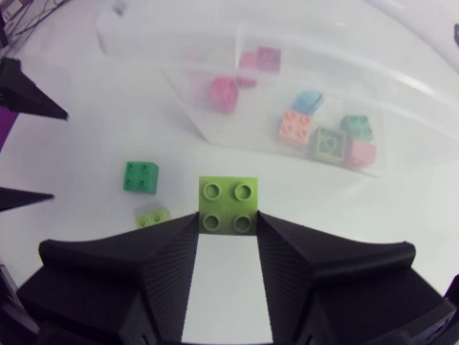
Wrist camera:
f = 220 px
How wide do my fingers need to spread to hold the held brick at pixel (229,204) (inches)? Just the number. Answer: 1.2
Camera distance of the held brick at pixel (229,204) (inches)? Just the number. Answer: 4.2
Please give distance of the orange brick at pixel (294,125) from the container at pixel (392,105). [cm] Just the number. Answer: 7.6
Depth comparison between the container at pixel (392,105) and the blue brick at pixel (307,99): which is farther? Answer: blue brick
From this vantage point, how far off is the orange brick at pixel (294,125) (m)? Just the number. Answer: 0.146
